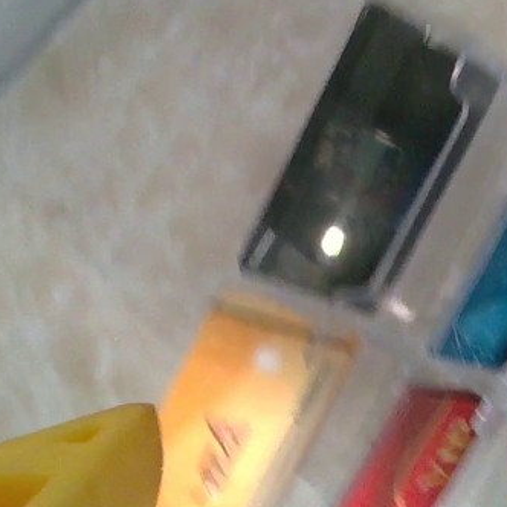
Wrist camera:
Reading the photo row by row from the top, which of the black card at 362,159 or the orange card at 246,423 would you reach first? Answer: the black card
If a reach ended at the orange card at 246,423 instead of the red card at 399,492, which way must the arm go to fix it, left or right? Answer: right
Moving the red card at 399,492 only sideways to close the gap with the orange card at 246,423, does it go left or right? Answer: left
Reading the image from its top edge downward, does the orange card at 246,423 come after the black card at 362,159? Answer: yes
